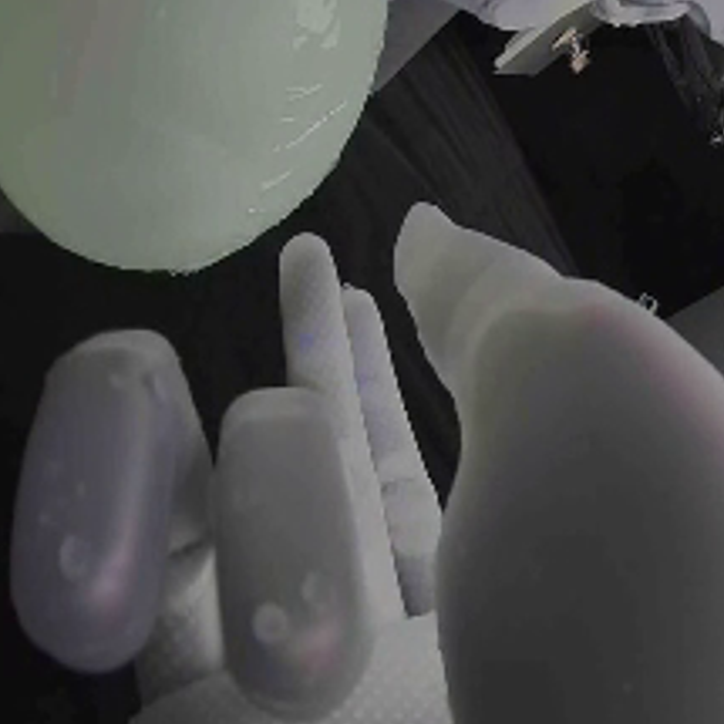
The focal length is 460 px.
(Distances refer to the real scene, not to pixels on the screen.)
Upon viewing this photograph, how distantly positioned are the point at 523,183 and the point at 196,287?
2.212m

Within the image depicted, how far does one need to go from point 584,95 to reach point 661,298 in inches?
46.53

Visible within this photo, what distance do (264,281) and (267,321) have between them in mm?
68

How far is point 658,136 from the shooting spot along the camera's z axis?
7.097 feet

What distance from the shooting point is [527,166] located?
8.710 feet

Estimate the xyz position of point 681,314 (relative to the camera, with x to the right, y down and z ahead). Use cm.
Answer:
(203.1, -27.8, 240.7)

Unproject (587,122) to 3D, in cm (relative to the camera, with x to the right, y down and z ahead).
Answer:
(130.1, -120.1, 237.1)

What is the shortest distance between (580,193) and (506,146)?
22.30 inches

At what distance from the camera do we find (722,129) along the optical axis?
1.582m

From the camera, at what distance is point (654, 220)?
7.766 ft

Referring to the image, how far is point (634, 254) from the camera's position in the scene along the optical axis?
251.4 centimetres

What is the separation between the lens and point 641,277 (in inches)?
100.33

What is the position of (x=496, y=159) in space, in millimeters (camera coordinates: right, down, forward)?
(663, -851, 2192)

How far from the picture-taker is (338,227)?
108.1 centimetres

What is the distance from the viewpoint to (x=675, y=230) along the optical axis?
2317 mm

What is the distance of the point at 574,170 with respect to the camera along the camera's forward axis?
252.5 centimetres
